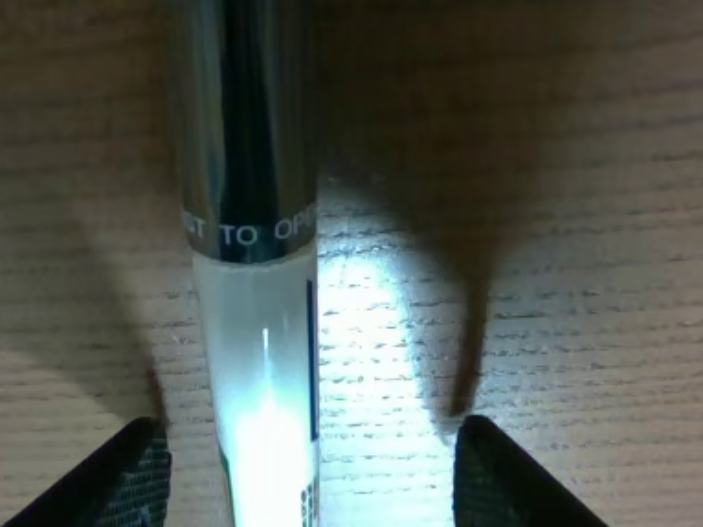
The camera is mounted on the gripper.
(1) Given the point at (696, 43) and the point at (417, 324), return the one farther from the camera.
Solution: the point at (417, 324)
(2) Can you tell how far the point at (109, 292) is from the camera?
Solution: 8.0 centimeters
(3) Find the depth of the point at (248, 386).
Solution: 7.9 centimeters
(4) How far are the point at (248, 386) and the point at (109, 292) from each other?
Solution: 2.3 centimeters
